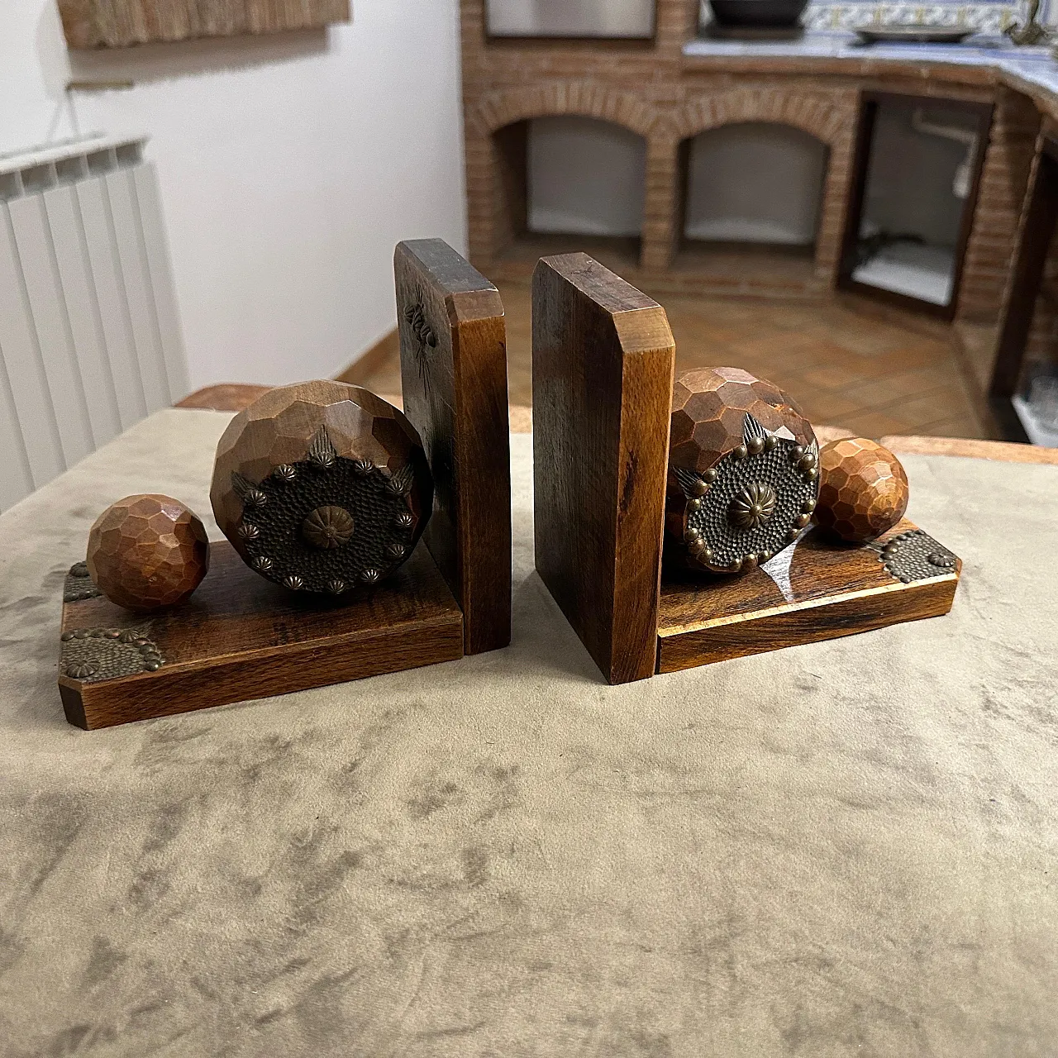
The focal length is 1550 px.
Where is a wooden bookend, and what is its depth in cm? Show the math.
Pixel: (628, 508)
Opposite edges: (533, 365), (816, 641)
Size in pixels = √((816 - 533)² + (641 - 365)²) = 395 px
Real size ≈ 14.7 cm
Distance = focal length · real size / size in pixels = 1550 · 14.7 / 395 = 57.7 cm
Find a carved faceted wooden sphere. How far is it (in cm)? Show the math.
Pixel: (321, 487)
Opposite edges: (216, 459), (427, 517)
Size in pixels = √((427 - 216)² + (517 - 459)²) = 219 px
Real size ≈ 7.9 cm
Distance = focal length · real size / size in pixels = 1550 · 7.9 / 219 = 55.9 cm
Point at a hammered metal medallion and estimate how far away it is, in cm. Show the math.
Pixel: (328, 521)
Opposite edges: (237, 531), (427, 499)
Size in pixels = √((427 - 237)² + (531 - 499)²) = 193 px
Real size ≈ 7.0 cm
Distance = focal length · real size / size in pixels = 1550 · 7.0 / 193 = 56.2 cm
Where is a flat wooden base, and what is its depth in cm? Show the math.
Pixel: (250, 640)
Opposite edges: (59, 669), (459, 612)
Size in pixels = √((459 - 59)² + (669 - 612)²) = 404 px
Real size ≈ 14.9 cm
Distance = focal length · real size / size in pixels = 1550 · 14.9 / 404 = 57.2 cm
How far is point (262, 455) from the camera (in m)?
0.55
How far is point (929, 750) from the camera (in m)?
0.55
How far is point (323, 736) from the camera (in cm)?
55.1
